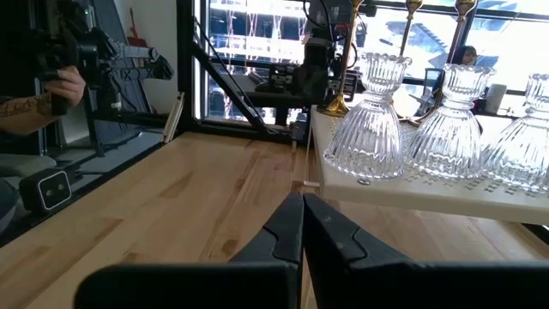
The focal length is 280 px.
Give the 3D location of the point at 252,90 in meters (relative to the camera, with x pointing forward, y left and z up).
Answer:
(1.140, 0.115, 0.263)

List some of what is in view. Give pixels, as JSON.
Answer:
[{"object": "glass holders", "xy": [369, 120]}]

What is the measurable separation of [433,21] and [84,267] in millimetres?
4047

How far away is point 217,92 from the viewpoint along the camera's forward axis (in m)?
0.813

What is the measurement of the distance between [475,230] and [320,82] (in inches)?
14.46

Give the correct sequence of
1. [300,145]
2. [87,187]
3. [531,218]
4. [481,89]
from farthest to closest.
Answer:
[300,145]
[87,187]
[481,89]
[531,218]

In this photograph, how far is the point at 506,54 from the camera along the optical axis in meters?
3.355

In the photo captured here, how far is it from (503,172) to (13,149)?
3.208 m

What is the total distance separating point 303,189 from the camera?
52.1cm

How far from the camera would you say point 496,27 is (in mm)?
3307

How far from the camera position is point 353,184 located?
20.2 cm

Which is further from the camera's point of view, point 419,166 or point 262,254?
point 419,166

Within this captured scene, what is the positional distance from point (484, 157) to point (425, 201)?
102 millimetres

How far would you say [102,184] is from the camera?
463 mm

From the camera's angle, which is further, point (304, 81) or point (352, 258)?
point (304, 81)

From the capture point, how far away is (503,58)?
11.052 feet

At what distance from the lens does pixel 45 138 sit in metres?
2.405

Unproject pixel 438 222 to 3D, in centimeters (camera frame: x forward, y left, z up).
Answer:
(45.6, -26.2, -11.3)
